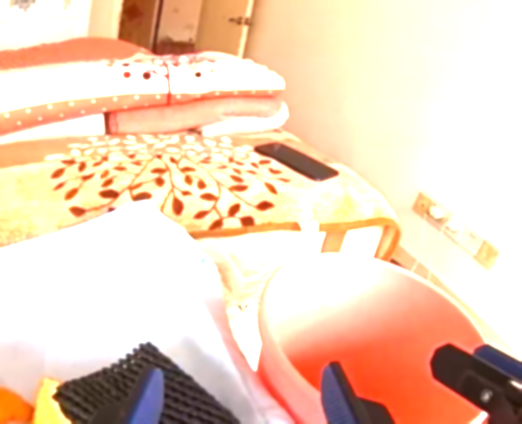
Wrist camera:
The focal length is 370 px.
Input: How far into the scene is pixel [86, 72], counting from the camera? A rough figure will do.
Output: 54cm.
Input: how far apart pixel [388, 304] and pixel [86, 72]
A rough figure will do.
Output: 58cm.
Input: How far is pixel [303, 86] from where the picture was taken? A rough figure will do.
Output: 203cm.
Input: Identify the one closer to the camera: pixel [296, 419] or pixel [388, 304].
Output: Pixel [296, 419].
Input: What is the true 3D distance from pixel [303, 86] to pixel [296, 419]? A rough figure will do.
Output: 202cm.
